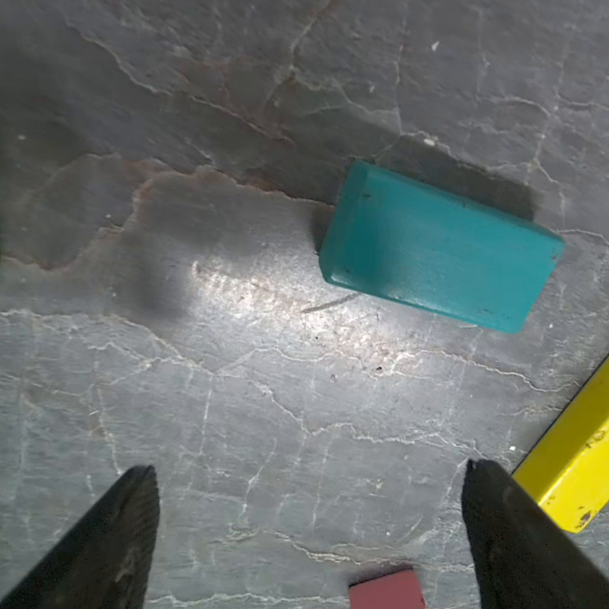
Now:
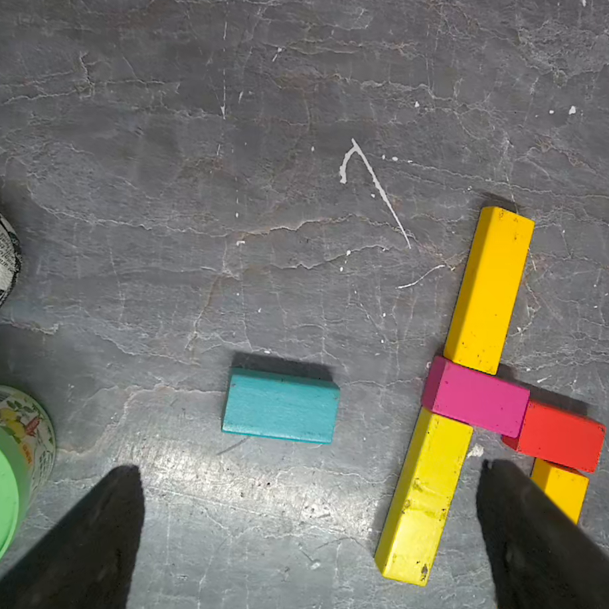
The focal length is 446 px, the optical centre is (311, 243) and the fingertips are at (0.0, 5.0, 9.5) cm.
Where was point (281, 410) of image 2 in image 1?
[448, 263]
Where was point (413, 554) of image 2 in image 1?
[578, 497]
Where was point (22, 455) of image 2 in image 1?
out of view
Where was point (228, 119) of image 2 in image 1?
out of view
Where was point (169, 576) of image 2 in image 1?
[203, 469]
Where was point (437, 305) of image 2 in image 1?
out of view
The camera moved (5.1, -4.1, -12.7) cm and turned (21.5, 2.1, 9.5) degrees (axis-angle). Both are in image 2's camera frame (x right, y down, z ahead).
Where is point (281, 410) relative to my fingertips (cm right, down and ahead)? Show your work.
Match in image 1: (448, 263)
Lens distortion: small
Without the rotation = (448, 263) rotated by (-21.5, -2.1, -9.5) degrees = (457, 416)
Disparity in x = 457 - 281 = 176 px
Pixels from centre = 457 - 311 = 146 px
Depth = (focal length · move right - pixels from centre · move ahead) / disparity = (446 · 5.1 - 146 · (-12.7)) / 176 = (2274.6 - (-1854.2)) / 176 = 4128.8 / 176 = 23.5 cm
Right of the camera ≈ -1.6 cm
Down from the camera ≈ 8.2 cm
Offset = (right, down, depth) - fingertips = (-1.6, 8.2, 23.5) - (0.0, 5.0, 9.5) = (-1.6, 3.2, 14.0) cm
Would the fingertips close on that exact spot? no
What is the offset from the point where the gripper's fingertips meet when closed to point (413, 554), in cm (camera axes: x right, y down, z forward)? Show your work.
Match in image 1: (578, 497)
Lens distortion: small
Without the rotation = (578, 497) rotated by (-21.5, -2.1, -9.5) degrees = (709, 709)
Disparity in x = 709 - 413 = 296 px
Pixels from centre = 709 - 311 = 398 px
Depth = (focal length · move right - pixels from centre · move ahead) / disparity = (446 · 5.1 - 398 · (-12.7)) / 296 = (2274.6 - (-5054.6)) / 296 = 7329.2 / 296 = 24.8 cm
Right of the camera ≈ 5.7 cm
Down from the camera ≈ 16.3 cm
Offset = (right, down, depth) - fingertips = (5.7, 16.3, 24.8) - (0.0, 5.0, 9.5) = (5.7, 11.3, 15.3) cm
Would the fingertips close on that exact spot? no
